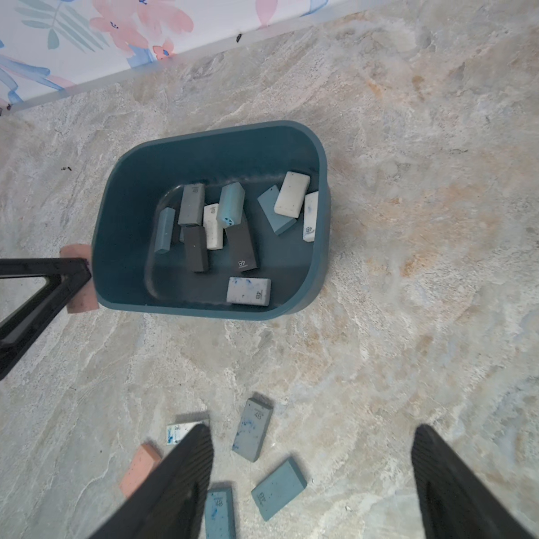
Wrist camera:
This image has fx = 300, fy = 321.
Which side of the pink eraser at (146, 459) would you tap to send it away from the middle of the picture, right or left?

right

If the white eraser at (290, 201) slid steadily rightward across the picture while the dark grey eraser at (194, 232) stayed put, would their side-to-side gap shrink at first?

no

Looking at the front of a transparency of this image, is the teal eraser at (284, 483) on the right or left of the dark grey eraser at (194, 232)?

right

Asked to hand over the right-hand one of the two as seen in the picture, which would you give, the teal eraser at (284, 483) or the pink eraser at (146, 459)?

the teal eraser

